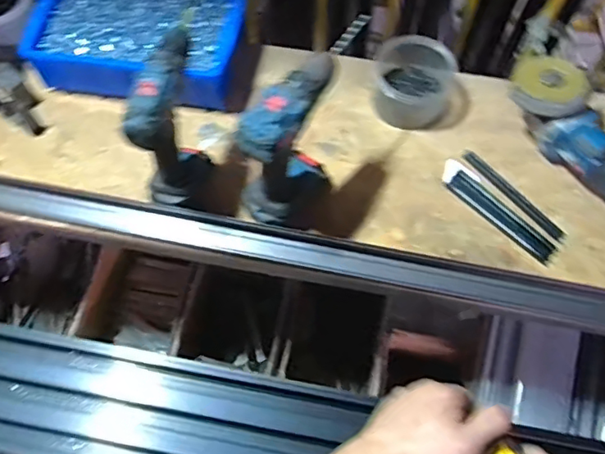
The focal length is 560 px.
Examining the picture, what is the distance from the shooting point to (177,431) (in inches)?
25.94

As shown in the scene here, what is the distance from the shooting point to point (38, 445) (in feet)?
2.137

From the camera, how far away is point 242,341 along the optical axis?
132.2cm

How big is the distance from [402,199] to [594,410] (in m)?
0.623

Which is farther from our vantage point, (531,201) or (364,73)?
(364,73)

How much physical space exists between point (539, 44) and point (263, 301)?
0.812m

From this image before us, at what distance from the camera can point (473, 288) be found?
2.464 feet

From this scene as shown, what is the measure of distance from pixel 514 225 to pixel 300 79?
14.73 inches

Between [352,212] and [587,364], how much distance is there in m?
0.614

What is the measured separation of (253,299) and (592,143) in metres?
0.841

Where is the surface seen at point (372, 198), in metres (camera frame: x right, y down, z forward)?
(0.099, -0.040, 0.786)

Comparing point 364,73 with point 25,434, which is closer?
point 25,434

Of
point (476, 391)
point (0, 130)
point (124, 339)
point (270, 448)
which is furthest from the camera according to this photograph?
point (124, 339)

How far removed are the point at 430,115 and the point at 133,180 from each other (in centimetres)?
45.0

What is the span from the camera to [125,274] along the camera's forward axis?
1.375 meters

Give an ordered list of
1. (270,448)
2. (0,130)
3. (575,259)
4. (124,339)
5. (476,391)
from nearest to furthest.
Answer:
(270,448)
(575,259)
(0,130)
(476,391)
(124,339)

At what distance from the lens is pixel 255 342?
1.333m

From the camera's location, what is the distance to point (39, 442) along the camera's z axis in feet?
2.142

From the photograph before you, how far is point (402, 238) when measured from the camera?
76.1 cm

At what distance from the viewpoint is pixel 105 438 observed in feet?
2.152

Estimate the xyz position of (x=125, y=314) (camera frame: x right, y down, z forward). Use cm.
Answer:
(-42.5, 20.9, 133.8)

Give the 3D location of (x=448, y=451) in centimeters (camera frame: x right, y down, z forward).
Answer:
(11.4, 17.5, 43.4)
